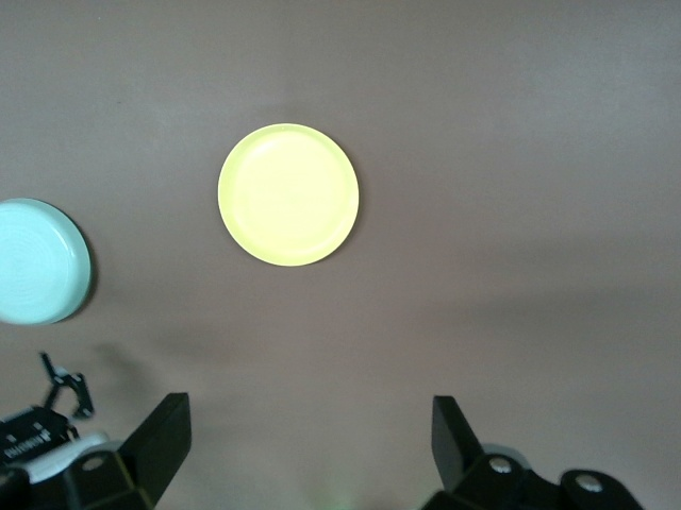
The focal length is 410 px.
<question>From this vantage point, how far off is pixel (547, 239) in cm?</question>
<answer>55.2</answer>
<question>Which lies at a shorter distance from the camera: pixel (280, 396) or pixel (592, 175)?</question>
<answer>pixel (592, 175)</answer>
<question>So how far away from us is pixel (251, 438) in this picture in cm?</question>
<answer>64.1</answer>
<question>Tell me the distance from the viewpoint to pixel (83, 142). Report lengths in cm.</question>
<answer>55.8</answer>
<question>Tell me how far into the scene pixel (250, 201) sits, measured from the camera. Report lengths in cm.</question>
<answer>55.6</answer>
<question>Say the depth of pixel (426, 383). Report lengths in cm.</question>
<answer>60.6</answer>
